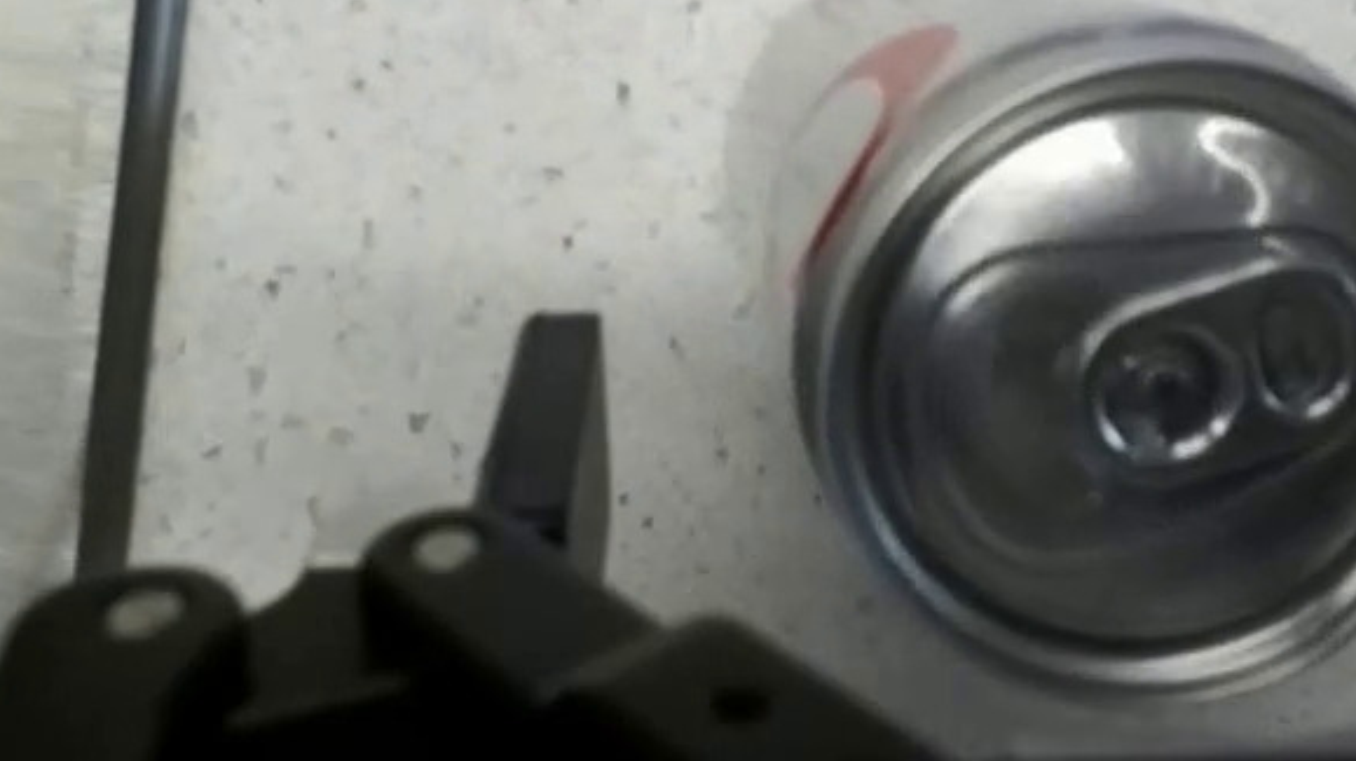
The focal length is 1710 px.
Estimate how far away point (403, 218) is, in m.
0.234
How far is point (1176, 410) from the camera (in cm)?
13.8
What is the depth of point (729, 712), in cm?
9.1
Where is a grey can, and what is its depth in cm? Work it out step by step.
Position in the image: (1130, 272)
Endpoints: (1031, 669), (1210, 22)
Apparent size = sqrt((1210 - 1031)^2 + (669 - 22)^2) = 671 px
Physical size ≈ 5.5 cm
Depth = focal length * physical size / apparent size = 1710 * 5.5 / 671 = 14.0 cm
